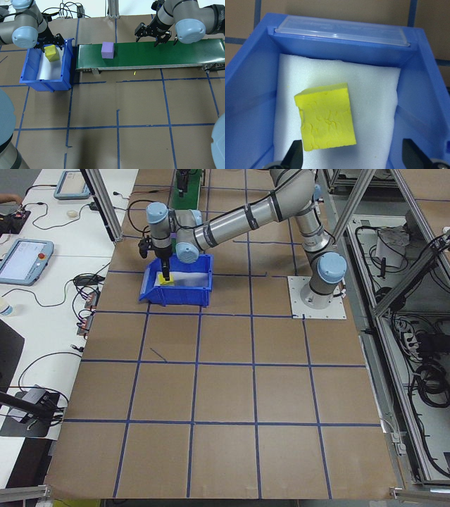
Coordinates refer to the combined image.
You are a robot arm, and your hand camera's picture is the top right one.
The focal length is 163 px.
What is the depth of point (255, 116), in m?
0.186
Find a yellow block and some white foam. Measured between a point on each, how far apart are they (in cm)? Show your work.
Yellow block: at (327, 116), depth ≈ 18.5 cm
White foam: at (376, 105), depth ≈ 22.5 cm
Offset across the image ≈ 6.5 cm
Depth offset = 22.5 - 18.5 = 4.0 cm
Straight-line distance = √(offset across the image² + depth offset²) = √(6.5² + 4.0²) = 7.6 cm
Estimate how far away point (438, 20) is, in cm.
23.7
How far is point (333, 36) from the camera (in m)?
0.185
